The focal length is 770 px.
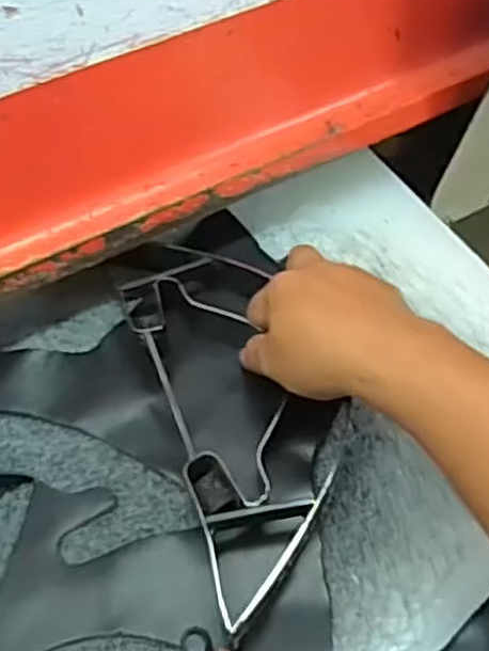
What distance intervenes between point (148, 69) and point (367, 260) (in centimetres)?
20.1

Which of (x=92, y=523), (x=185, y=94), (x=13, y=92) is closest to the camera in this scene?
(x=13, y=92)

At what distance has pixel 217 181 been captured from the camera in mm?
497

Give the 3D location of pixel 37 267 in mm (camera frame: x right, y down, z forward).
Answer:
(-125, -35, 465)

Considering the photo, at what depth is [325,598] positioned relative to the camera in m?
0.413

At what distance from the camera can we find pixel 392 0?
1.628 feet

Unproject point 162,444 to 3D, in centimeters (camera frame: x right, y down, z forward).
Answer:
(-4.9, 7.1, 46.7)

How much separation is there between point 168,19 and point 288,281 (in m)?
0.158

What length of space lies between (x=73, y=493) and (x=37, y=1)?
0.267m

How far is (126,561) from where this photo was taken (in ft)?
1.392

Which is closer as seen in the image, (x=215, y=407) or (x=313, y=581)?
(x=313, y=581)

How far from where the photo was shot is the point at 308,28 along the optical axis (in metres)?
0.492

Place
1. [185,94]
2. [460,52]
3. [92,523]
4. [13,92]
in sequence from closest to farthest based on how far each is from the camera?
1. [13,92]
2. [92,523]
3. [185,94]
4. [460,52]

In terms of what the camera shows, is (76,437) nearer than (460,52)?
Yes

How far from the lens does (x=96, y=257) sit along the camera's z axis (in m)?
0.479

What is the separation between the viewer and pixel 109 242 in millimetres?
479

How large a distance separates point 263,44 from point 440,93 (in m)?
0.146

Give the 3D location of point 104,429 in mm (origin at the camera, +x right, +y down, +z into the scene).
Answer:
(-85, 62, 471)

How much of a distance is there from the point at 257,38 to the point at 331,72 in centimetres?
6.3

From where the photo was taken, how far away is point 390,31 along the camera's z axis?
511mm

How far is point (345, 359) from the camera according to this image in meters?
0.383

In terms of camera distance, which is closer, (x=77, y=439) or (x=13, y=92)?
(x=13, y=92)

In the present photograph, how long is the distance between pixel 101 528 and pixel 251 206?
257 mm
